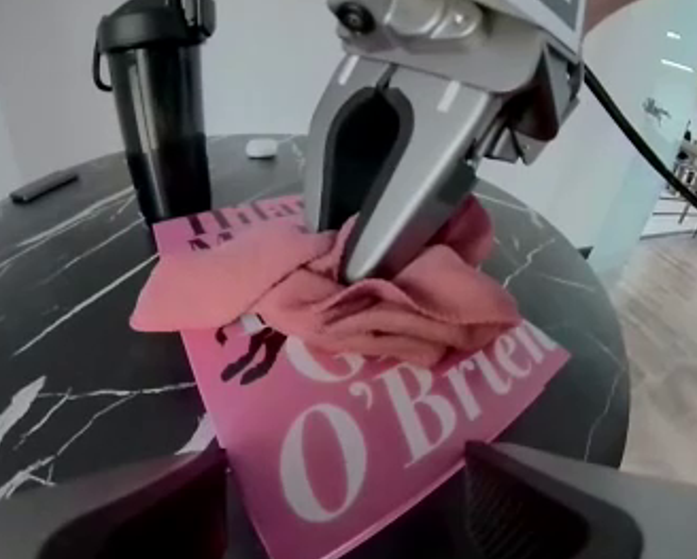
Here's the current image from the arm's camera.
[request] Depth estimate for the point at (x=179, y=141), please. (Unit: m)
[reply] 0.249 m
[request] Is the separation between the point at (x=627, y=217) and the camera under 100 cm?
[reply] No
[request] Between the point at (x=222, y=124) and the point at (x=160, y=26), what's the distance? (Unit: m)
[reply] 0.685 m
